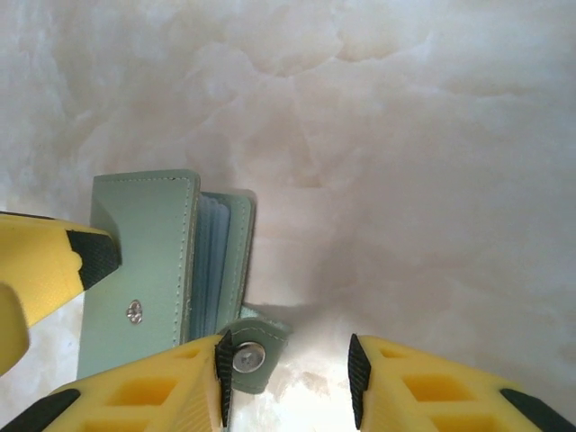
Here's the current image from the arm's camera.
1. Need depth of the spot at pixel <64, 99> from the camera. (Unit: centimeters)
19.6 centimeters
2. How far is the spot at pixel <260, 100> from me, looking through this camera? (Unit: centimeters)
13.5 centimeters
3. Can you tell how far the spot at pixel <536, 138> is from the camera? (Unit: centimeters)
9.3 centimeters
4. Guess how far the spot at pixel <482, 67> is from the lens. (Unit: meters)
0.100 meters
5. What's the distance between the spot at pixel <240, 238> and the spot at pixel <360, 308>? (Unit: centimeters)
4.9 centimeters
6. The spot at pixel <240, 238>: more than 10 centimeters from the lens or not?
yes
